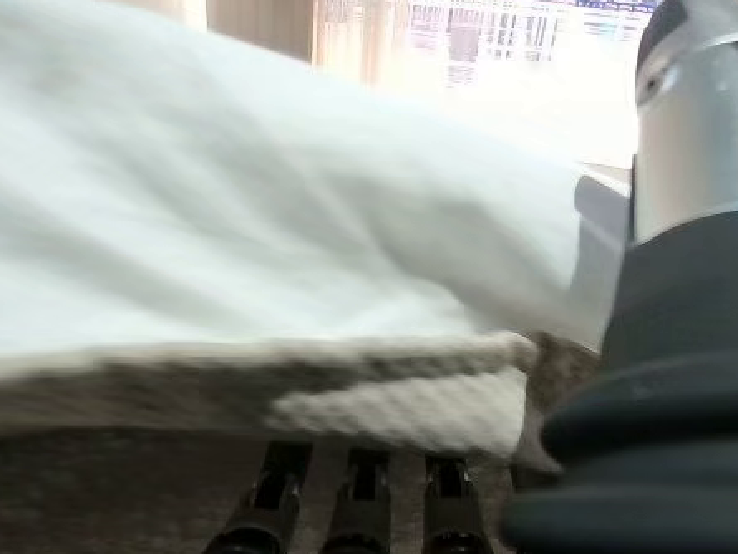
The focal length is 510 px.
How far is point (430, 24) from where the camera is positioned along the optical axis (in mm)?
2563

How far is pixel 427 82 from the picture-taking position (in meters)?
2.694

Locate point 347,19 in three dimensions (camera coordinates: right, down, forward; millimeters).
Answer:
(-98, -1275, 2637)

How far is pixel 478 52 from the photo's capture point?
256.5 centimetres

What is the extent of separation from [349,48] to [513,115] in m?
0.908

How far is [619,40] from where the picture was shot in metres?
2.391

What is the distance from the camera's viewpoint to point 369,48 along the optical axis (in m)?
2.682

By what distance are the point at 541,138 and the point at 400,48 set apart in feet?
2.839

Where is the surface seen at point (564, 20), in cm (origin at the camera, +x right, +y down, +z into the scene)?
(91.8, -119.6, 241.1)

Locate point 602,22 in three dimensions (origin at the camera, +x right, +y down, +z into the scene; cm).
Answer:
(108.3, -117.6, 237.3)

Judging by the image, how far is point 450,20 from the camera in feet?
8.312

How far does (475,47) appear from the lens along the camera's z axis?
2.562 meters

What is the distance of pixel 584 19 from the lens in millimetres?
2385

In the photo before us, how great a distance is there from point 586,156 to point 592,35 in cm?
59.4

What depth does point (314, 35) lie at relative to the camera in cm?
272.6

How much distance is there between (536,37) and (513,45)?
111 millimetres
